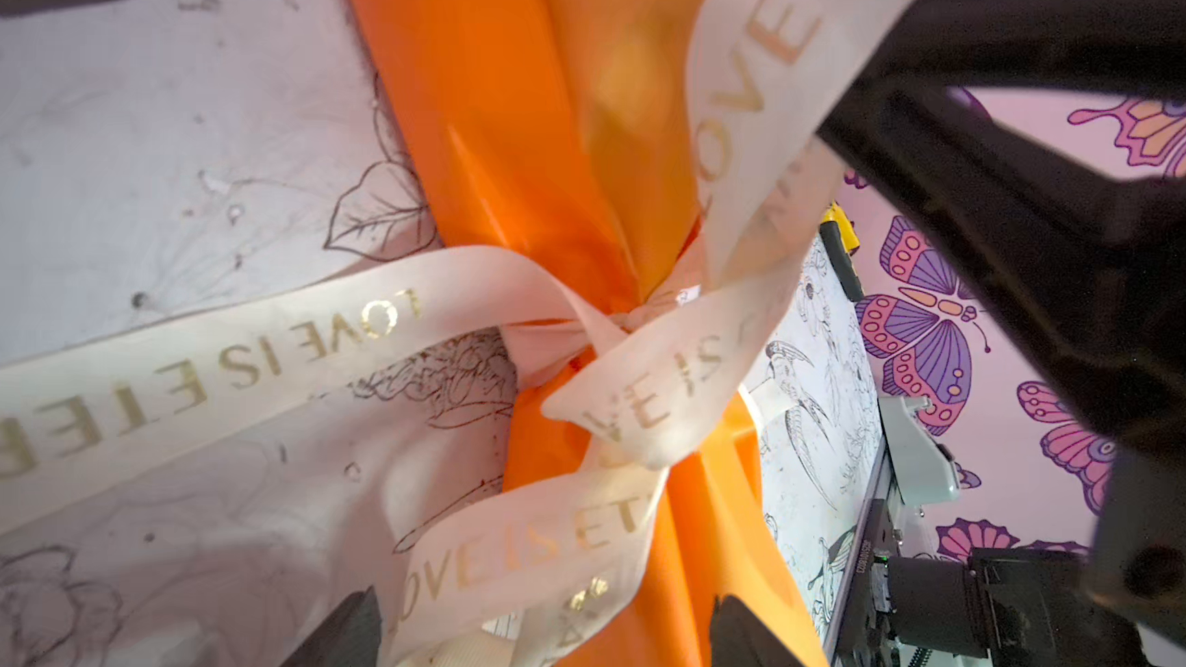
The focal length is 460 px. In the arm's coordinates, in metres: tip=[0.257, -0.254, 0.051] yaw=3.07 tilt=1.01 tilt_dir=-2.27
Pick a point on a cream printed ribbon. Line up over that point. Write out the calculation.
Cream printed ribbon: at (27, 435)
Where the gripper would land: (538, 625)
Error right in the image ≈ -0.081 m
Error up in the image ≈ 0.033 m
Image right, in the arm's axes = (cos(yaw), sin(yaw)) = (cos(3.07), sin(3.07)) = (-0.997, 0.072)
Image up, in the arm's axes = (-sin(yaw), cos(yaw)) = (-0.072, -0.997)
Move = error right * image right + error up * image up = -0.081 * (-0.997, 0.072) + 0.033 * (-0.072, -0.997) = (0.078, -0.039) m
New position = tip + move = (0.257, -0.254) + (0.078, -0.039) = (0.335, -0.293) m
Length of the move = sqrt(0.078^2 + (-0.039)^2) = 0.087 m
Lined up already (within 0.02 m)? 0.087 >= 0.02, so no
